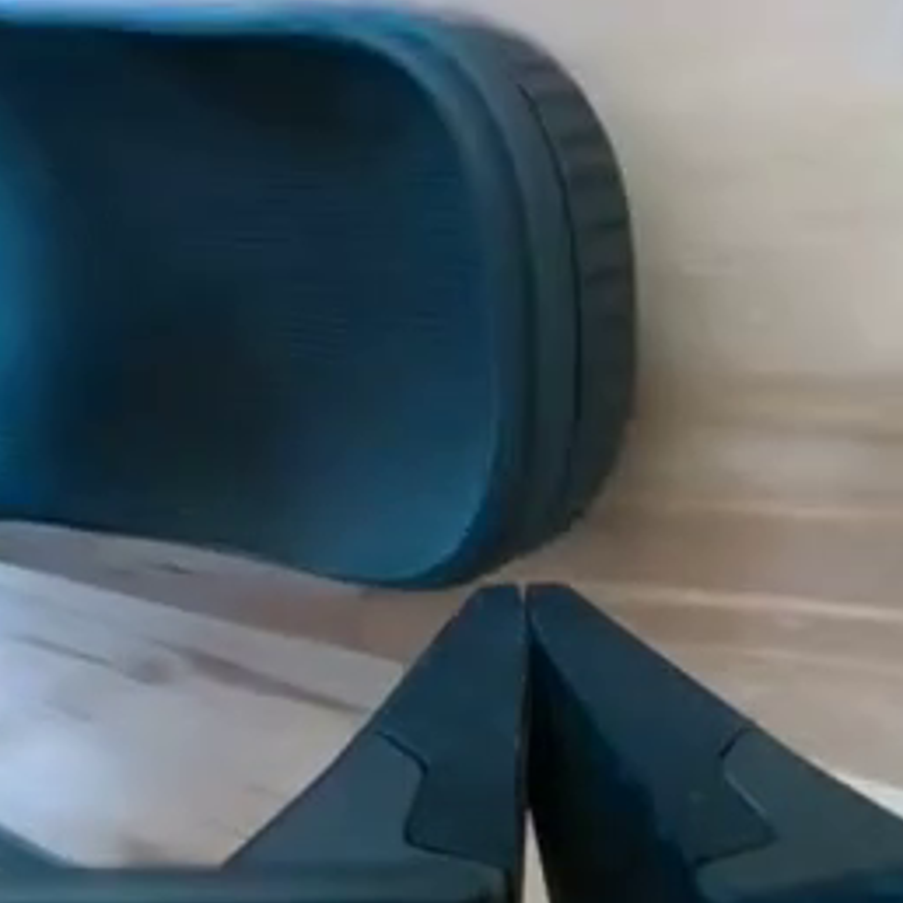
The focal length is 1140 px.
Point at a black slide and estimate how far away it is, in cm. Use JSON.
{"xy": [166, 274], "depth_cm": 17.8}
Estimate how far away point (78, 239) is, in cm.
19.0
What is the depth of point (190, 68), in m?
0.163
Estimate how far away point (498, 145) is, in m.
0.126
